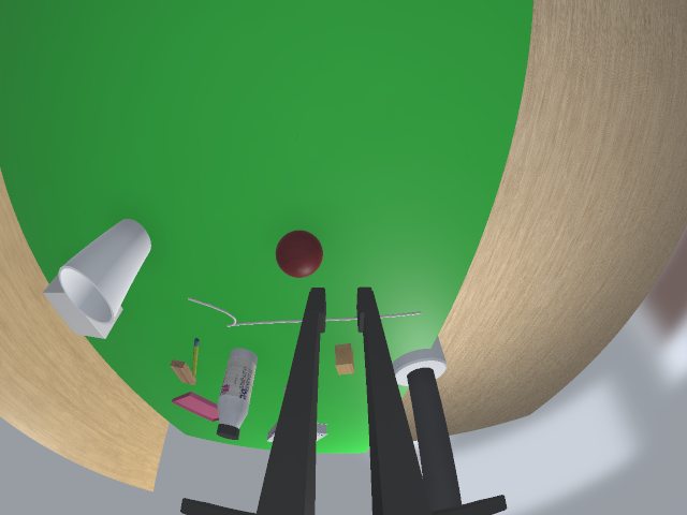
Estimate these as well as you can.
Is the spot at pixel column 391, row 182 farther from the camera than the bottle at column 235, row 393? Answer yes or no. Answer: No.
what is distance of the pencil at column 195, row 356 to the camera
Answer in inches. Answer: 14.6 inches.
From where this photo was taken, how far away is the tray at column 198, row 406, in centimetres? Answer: 52.3 centimetres.
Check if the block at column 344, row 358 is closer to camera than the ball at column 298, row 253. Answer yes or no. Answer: No.
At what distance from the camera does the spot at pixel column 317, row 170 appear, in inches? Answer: 8.4 inches.
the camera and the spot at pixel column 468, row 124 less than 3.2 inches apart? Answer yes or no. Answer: No.
